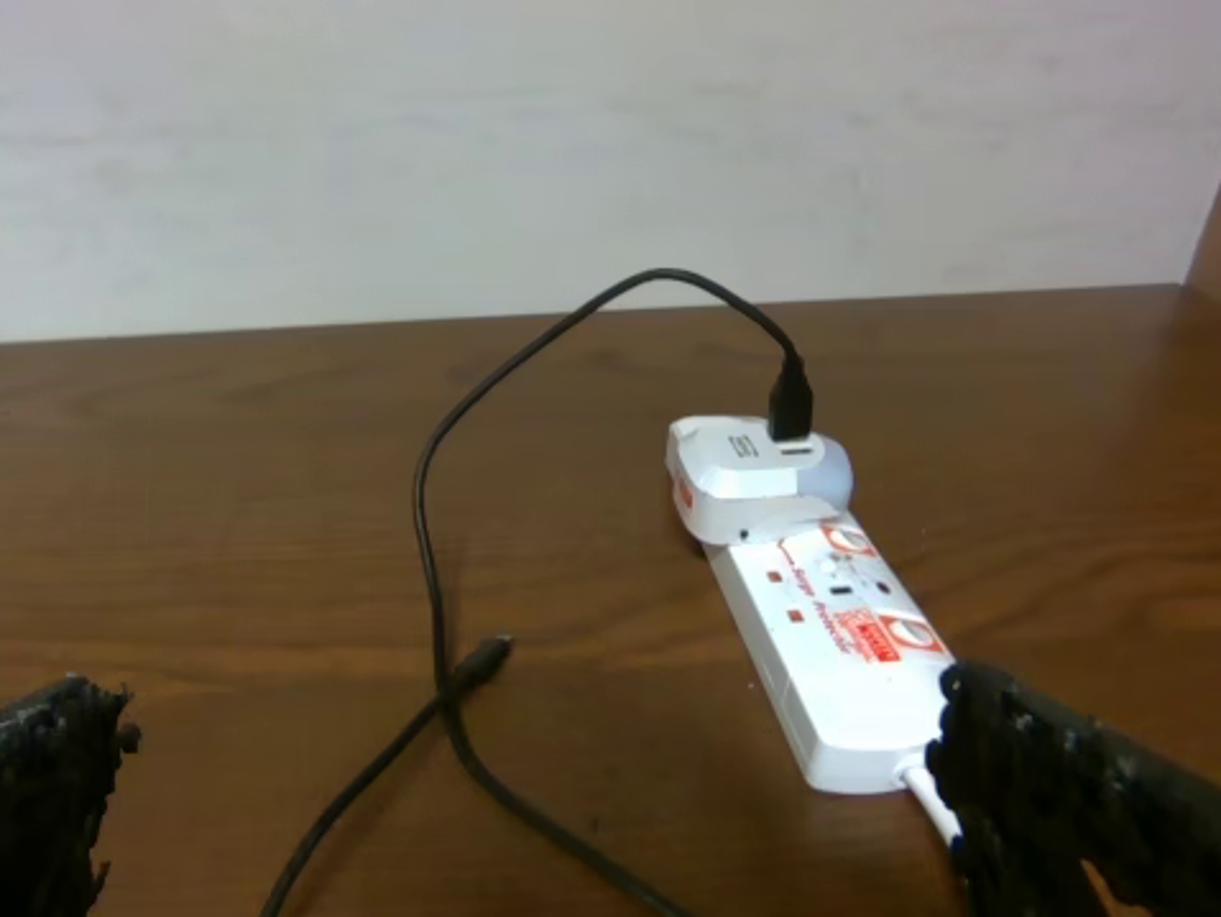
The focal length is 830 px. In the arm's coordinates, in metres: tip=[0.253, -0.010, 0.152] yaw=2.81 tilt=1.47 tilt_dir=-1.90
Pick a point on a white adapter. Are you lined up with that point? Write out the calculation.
White adapter: pixel (752, 471)
Spot straight below the gripper: below the picture
Error right in the picture ≈ 0.092 m
Error up in the picture ≈ 0.222 m
Picture right, in the arm's axes = (cos(yaw), sin(yaw)) = (cos(2.81), sin(2.81)) = (-0.946, 0.326)
Picture up, in the arm's axes = (-sin(yaw), cos(yaw)) = (-0.326, -0.946)
Move = error right * picture right + error up * picture up = 0.092 * (-0.946, 0.326) + 0.222 * (-0.326, -0.946) = (-0.159, -0.180) m
New position = tip + move = (0.253, -0.010) + (-0.159, -0.180) = (0.094, -0.190) m
Length of the move = sqrt((-0.159)^2 + (-0.180)^2) = 0.240 m
Lined up (within 0.02 m)? 0.240 >= 0.02, so no
